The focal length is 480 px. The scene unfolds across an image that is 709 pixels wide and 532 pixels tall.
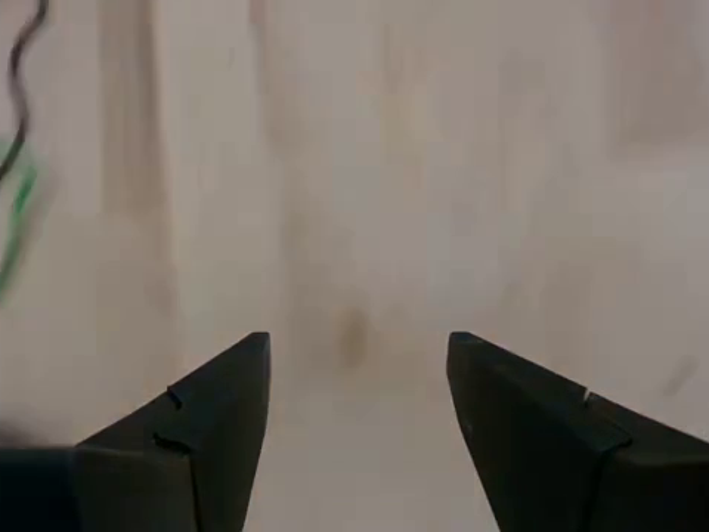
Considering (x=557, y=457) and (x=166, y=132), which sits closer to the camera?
(x=557, y=457)

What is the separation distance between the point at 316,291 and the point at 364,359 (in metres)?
0.033

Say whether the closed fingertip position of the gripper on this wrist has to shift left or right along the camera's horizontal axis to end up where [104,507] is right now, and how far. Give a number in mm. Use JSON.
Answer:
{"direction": "left", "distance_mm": 21}

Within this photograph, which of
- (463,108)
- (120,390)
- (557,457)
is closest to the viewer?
(557,457)

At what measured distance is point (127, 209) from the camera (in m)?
0.192

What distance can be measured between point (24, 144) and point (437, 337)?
19.1 centimetres

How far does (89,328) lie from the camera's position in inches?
7.31

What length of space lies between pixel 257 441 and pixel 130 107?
6.48 inches

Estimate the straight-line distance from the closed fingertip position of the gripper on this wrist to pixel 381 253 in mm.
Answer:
91

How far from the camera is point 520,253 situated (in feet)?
0.658

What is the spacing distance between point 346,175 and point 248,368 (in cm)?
12.9

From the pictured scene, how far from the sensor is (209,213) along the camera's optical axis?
0.194m

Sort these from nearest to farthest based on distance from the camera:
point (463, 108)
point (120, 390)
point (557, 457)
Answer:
point (557, 457)
point (120, 390)
point (463, 108)

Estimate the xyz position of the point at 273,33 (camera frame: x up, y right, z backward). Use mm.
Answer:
(100, -35, -203)

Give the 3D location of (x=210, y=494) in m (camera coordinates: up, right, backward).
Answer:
(-0.032, -0.020, -0.065)

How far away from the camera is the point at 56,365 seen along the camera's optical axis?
0.183 metres

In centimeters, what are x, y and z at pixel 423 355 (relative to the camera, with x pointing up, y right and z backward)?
(-3.6, 2.7, -19.4)

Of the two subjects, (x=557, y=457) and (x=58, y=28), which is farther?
(x=58, y=28)

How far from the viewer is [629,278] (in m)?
0.203

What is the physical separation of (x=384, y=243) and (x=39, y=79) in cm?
16.4

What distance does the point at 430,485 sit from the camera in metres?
0.189

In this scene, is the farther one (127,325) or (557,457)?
(127,325)

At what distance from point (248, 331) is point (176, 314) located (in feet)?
0.100

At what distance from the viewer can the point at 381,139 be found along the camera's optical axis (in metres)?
0.201

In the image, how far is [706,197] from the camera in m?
0.208

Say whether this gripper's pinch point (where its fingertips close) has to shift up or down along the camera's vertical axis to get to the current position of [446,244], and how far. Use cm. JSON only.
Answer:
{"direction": "up", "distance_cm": 2.8}

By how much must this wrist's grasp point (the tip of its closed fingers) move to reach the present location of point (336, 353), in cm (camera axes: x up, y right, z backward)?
(-1.6, -0.8, -8.2)
